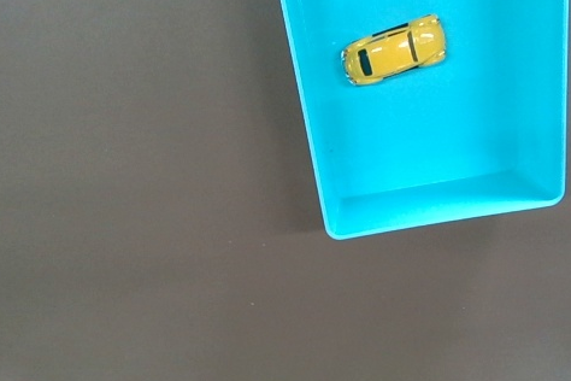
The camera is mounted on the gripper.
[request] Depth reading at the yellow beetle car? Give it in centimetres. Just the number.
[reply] 46.8
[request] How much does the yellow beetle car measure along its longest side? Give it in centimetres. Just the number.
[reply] 10.6
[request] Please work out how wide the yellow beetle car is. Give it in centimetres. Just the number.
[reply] 4.5
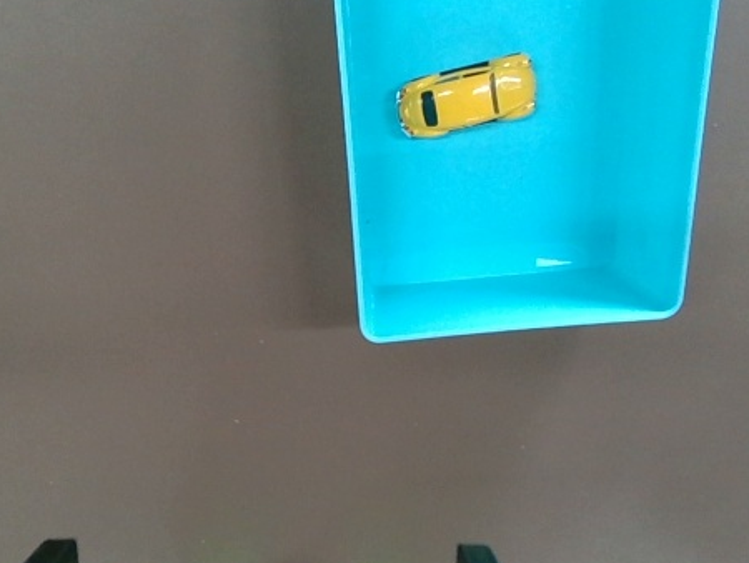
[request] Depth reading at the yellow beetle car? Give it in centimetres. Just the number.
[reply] 48.5
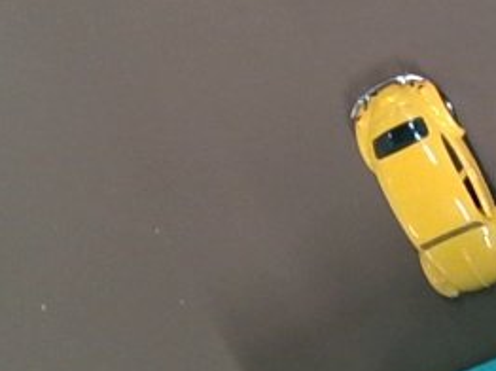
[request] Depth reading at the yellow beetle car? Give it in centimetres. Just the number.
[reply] 32.7
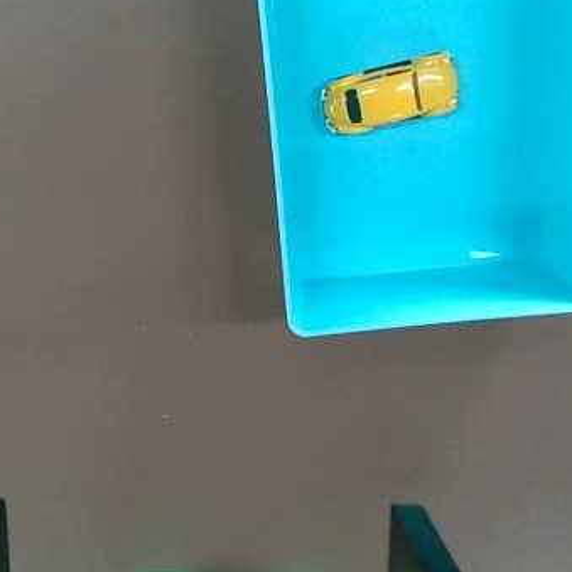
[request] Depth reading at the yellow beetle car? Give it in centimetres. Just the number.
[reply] 50.3
